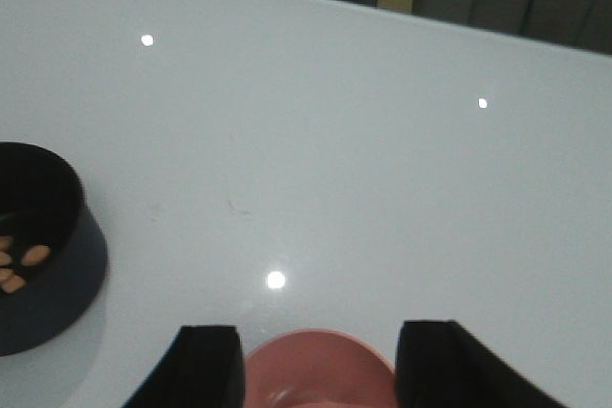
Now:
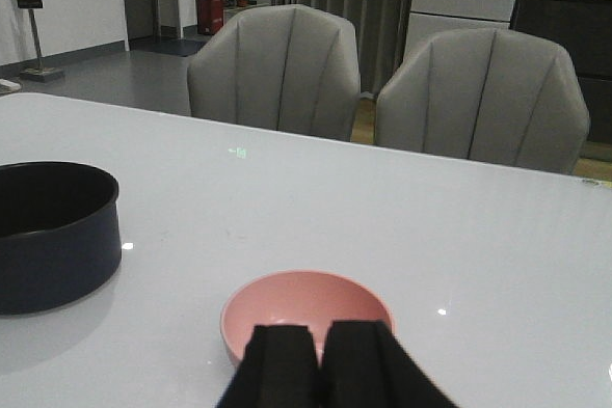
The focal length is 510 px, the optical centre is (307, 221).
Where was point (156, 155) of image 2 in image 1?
[134, 57]
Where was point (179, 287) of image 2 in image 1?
[168, 305]
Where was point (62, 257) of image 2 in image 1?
[24, 313]
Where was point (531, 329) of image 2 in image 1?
[574, 364]
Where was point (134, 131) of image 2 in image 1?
[105, 10]
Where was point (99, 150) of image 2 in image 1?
[65, 50]
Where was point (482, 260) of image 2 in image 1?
[528, 242]
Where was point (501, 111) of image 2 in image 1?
out of view
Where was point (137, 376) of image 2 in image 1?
out of view
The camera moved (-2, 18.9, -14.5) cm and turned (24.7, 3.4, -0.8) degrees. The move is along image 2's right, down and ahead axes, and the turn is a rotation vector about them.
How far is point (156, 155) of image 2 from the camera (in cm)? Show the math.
Match in image 1: (134, 57)
Lens distortion: small
With the camera's turn undone = (134, 57) rotated by (-24.7, -3.4, 0.8) degrees = (108, 279)
Parallax in y = 279 - 155 = 124 px
Pixels from centre = 279 - 221 = 58 px
Depth = (focal length * move down - pixels from centre * move ahead) / parallax = (510 * 18.9 - 58 * (-14.5)) / 124 = (9639 - (-841)) / 124 = 10480 / 124 = 84.5 cm
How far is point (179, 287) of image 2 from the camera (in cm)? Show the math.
Match in image 1: (168, 305)
Lens distortion: small
With the camera's turn undone = (168, 305) rotated by (-24.7, -3.4, 0.8) degrees = (101, 568)
Parallax in y = 568 - 287 = 281 px
Pixels from centre = 568 - 221 = 347 px
Depth = (focal length * move down - pixels from centre * move ahead) / parallax = (510 * 18.9 - 347 * (-14.5)) / 281 = (9639 - (-5031.5)) / 281 = 14670.5 / 281 = 52.2 cm
